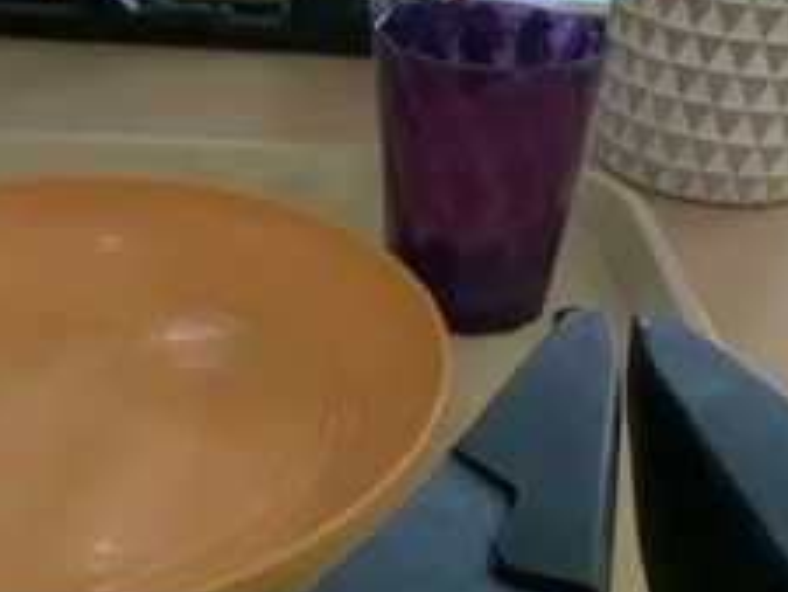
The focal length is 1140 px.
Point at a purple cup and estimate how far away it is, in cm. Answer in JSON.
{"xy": [478, 134], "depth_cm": 41.8}
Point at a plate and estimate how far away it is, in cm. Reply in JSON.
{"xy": [71, 390], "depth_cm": 40.0}
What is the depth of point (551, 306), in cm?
49.6
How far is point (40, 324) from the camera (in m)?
0.430
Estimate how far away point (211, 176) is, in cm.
56.8
